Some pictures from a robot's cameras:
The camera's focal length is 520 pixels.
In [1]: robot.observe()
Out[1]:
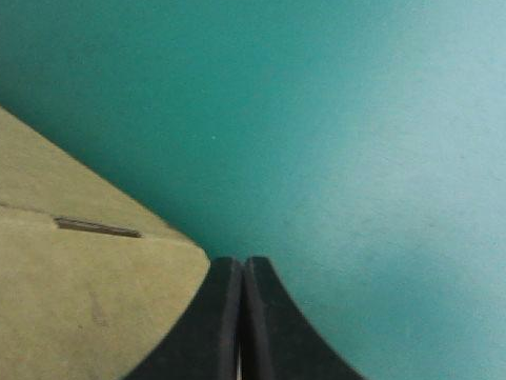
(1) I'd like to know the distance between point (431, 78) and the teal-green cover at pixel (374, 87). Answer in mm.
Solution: 31 millimeters
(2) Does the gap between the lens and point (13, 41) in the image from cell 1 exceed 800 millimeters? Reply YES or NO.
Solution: NO
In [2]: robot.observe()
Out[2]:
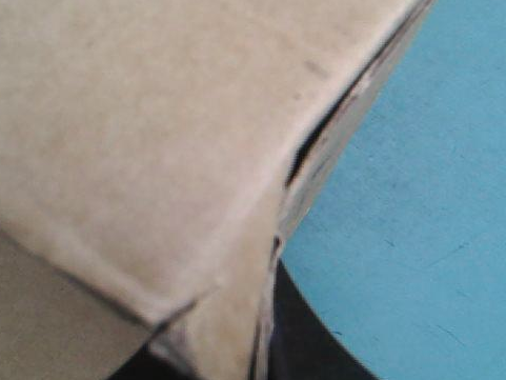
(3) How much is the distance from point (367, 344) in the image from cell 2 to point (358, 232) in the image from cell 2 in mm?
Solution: 59 millimeters
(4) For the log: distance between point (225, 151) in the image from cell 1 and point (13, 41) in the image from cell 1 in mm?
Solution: 189 millimeters
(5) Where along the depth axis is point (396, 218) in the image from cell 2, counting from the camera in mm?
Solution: 293 millimeters
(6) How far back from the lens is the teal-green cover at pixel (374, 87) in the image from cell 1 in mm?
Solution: 296 millimeters
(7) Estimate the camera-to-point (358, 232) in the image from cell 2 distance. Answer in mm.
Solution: 292 millimeters
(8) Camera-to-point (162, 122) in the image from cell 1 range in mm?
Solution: 331 millimeters
